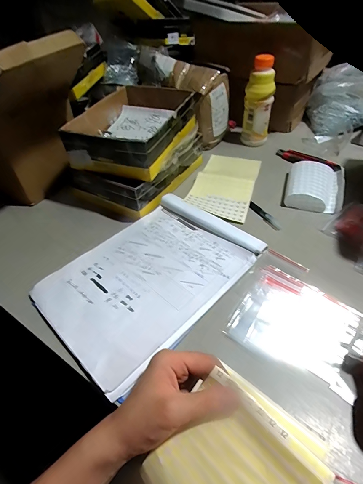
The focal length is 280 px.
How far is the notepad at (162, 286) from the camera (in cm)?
43.1
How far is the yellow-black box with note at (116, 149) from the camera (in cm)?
56.0
